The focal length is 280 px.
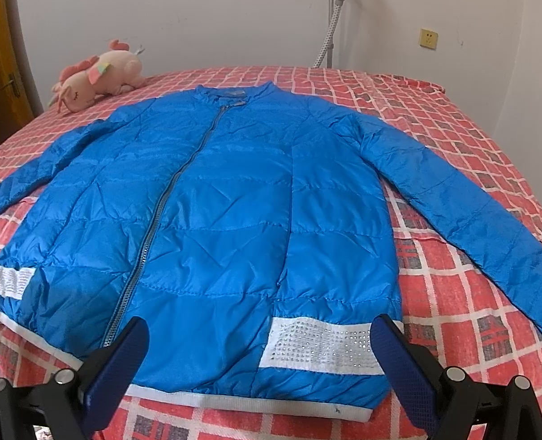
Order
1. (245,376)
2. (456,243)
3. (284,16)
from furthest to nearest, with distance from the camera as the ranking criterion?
(284,16) → (456,243) → (245,376)

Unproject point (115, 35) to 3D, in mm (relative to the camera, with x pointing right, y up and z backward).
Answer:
(-791, 990, -1027)

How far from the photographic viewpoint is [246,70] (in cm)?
77.4

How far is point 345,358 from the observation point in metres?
0.159

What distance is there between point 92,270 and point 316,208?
213 millimetres

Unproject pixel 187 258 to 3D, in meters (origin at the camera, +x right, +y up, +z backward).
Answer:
(-0.069, -0.032, -0.219)

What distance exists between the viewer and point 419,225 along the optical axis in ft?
0.906

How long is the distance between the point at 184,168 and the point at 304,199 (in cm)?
14.9

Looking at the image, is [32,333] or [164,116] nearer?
[32,333]

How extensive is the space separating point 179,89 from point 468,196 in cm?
68.2

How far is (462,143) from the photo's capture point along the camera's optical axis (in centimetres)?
44.1

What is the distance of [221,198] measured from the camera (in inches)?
10.39

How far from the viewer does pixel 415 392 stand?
0.214ft

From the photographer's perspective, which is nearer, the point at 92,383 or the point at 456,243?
the point at 92,383

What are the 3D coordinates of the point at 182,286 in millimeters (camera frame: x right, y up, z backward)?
(-69, -51, -201)

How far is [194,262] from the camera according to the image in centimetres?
21.6

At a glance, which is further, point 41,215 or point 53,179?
point 53,179

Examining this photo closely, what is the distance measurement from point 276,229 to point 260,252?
0.028 meters

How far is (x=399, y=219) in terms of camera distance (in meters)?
0.284

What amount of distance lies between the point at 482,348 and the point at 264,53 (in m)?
1.286

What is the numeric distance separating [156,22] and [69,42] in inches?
24.33

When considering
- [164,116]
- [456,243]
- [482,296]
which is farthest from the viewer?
[164,116]

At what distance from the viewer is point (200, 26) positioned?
1.014 m
